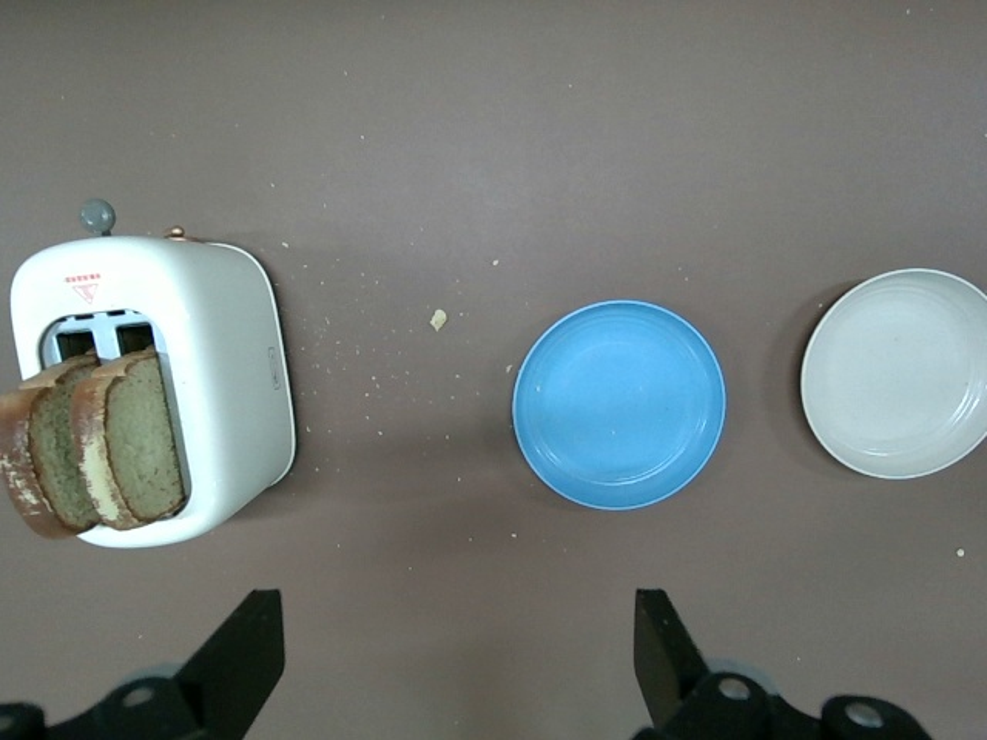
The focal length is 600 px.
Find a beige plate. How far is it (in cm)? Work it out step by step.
Location: (898, 373)
Edge pixels: (893, 272), (893, 478)
Apparent span = 478 - 272 = 206 px
Real span ~ 19.5 cm
Distance = focal length * real span / apparent span = 600 * 19.5 / 206 = 56.8 cm
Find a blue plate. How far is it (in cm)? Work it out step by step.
Location: (617, 406)
Edge pixels: (512, 405), (725, 405)
Apparent span = 725 - 512 = 213 px
Real span ~ 19.7 cm
Distance = focal length * real span / apparent span = 600 * 19.7 / 213 = 55.5 cm
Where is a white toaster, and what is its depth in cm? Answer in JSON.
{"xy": [216, 355], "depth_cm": 43.1}
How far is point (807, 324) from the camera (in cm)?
56.7
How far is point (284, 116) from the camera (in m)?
0.537
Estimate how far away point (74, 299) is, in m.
0.401
